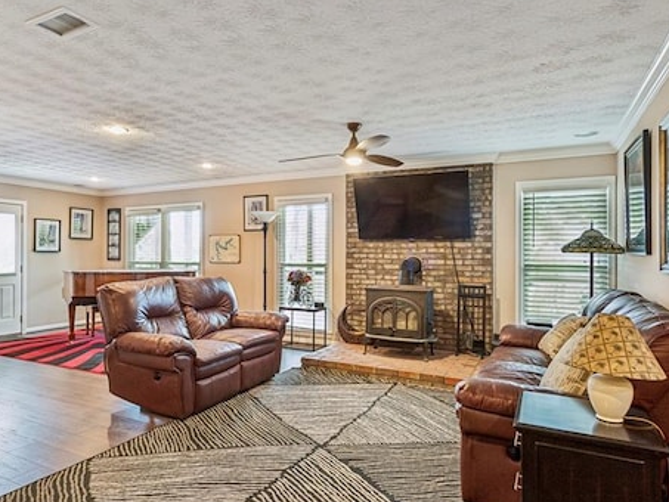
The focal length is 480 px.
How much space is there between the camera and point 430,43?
268 centimetres

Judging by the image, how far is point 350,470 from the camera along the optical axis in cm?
285

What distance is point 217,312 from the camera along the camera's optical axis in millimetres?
4855

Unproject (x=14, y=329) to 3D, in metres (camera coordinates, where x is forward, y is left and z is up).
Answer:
(6.87, 4.84, -1.19)

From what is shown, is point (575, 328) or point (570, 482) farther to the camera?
point (575, 328)

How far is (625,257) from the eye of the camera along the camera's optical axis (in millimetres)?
4745

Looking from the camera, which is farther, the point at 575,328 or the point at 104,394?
the point at 104,394

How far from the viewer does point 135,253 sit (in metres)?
8.18

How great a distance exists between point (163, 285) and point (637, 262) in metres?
4.11

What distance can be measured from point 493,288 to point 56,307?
6.67 meters

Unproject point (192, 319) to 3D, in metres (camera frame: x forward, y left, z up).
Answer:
(4.53, 1.38, -0.66)

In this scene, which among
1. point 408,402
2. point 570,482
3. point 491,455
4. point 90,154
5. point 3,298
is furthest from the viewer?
point 3,298

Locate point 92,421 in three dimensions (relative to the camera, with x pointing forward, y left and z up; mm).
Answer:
(3544, 1857, -1304)

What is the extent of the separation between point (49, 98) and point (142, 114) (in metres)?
0.71

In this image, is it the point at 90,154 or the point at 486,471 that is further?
the point at 90,154

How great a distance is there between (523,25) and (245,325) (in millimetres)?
3549

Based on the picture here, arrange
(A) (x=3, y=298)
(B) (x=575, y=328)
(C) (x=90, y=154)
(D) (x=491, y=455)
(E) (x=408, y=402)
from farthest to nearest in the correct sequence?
(A) (x=3, y=298), (C) (x=90, y=154), (E) (x=408, y=402), (B) (x=575, y=328), (D) (x=491, y=455)

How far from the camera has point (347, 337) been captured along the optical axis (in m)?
6.13

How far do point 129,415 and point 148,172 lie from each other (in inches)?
155

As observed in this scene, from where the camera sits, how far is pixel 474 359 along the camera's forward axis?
5449 mm

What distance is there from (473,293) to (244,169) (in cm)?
339

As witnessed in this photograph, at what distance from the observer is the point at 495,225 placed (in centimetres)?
576

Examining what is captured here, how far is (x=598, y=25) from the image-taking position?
8.35ft
